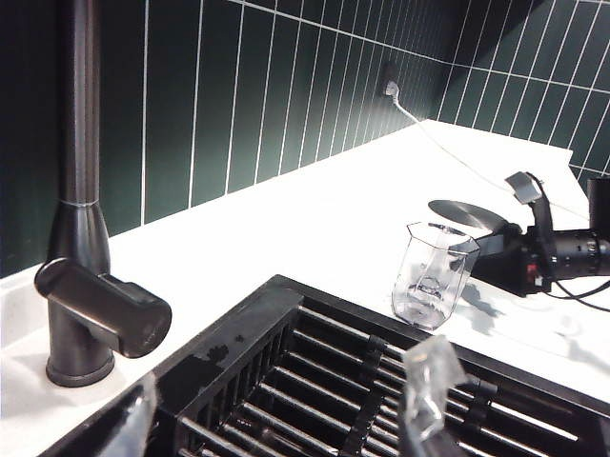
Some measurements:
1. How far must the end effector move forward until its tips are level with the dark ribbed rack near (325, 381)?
27.1 cm from the fingertips.
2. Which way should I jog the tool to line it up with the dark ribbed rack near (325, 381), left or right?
right
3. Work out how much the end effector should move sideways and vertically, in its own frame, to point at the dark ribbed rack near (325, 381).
It's 2.0 cm right and 29.7 cm down.
